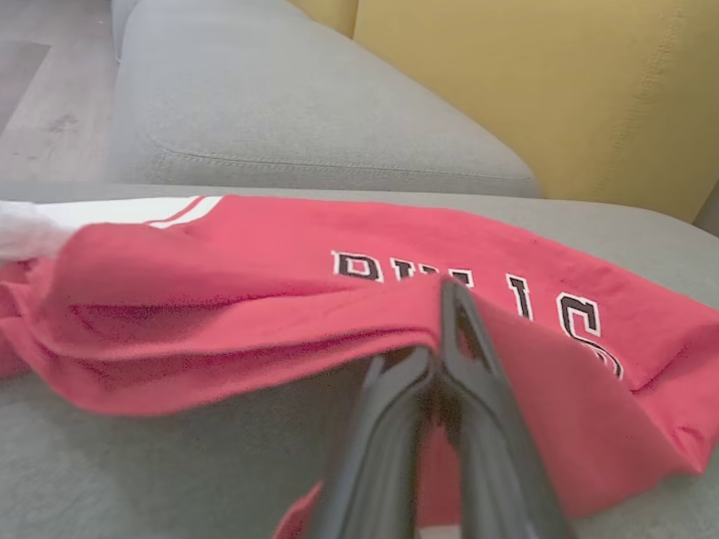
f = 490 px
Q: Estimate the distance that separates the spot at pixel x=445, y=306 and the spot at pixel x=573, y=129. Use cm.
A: 73.3 cm
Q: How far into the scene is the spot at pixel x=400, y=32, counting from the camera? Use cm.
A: 124.6 cm
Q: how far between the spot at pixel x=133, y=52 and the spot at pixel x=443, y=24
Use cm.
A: 61.6 cm
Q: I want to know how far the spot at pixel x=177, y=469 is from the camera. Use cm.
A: 17.1 cm
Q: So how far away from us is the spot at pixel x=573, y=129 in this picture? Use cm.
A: 72.2 cm
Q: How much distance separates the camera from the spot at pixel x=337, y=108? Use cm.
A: 65.8 cm
